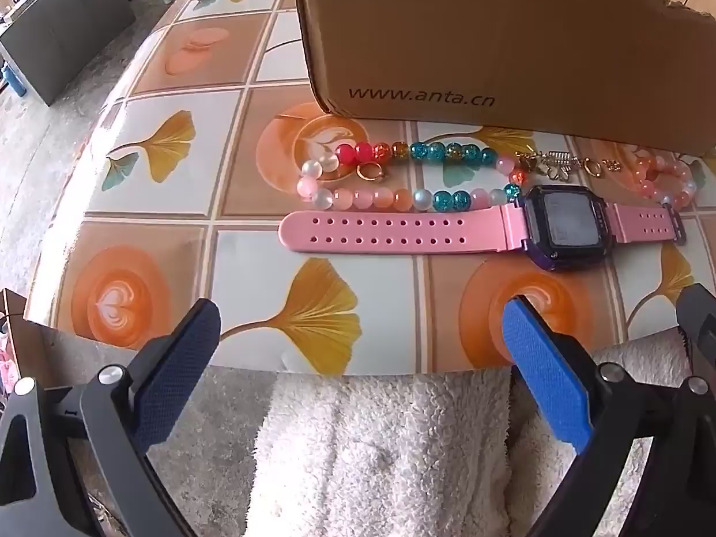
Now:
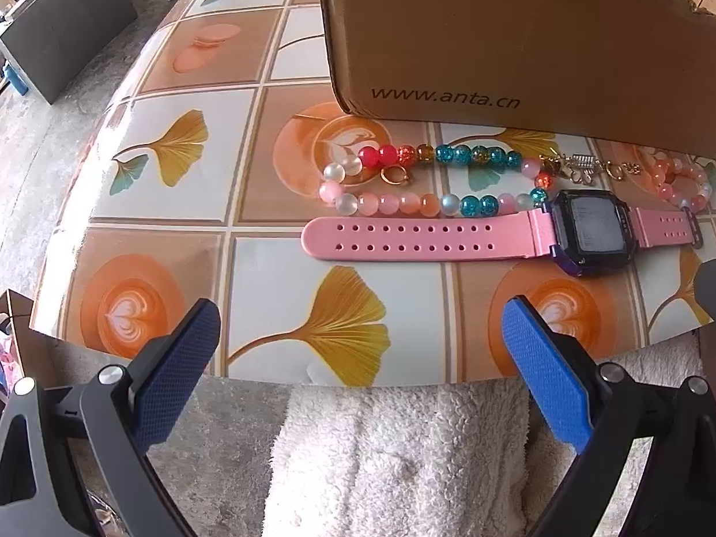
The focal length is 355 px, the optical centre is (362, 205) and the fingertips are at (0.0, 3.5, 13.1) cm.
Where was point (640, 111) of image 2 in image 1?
[619, 108]
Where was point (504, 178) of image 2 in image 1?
[478, 175]
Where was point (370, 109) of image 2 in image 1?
[348, 108]
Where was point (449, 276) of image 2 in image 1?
[420, 268]
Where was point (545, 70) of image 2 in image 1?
[518, 67]
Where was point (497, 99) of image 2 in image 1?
[472, 98]
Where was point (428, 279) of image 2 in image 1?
[400, 271]
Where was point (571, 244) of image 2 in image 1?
[543, 238]
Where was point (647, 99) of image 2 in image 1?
[625, 95]
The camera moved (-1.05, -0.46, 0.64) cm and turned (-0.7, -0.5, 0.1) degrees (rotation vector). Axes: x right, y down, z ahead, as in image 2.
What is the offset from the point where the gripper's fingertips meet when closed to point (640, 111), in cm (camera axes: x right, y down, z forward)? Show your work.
In image 1: (619, 108)
Lens distortion: too large to triangulate
Depth by eye ≈ 15.6 cm
Right of the camera ≈ 16.4 cm
Down from the camera ≈ -5.6 cm
From the fingertips = (right, down, depth) - fingertips = (16.4, -5.6, 15.6) - (0.0, 3.5, 13.1) = (16.4, -9.1, 2.5) cm
If I closed now, would that point be between the fingertips? no
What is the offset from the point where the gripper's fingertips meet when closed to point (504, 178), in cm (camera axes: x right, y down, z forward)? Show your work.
In image 1: (478, 175)
Lens distortion: too large to triangulate
Depth by eye ≈ 17.5 cm
Right of the camera ≈ 7.4 cm
Down from the camera ≈ -1.4 cm
From the fingertips = (right, down, depth) - fingertips = (7.4, -1.4, 17.5) - (0.0, 3.5, 13.1) = (7.4, -4.9, 4.4) cm
If I closed now, would that point be between the fingertips? no
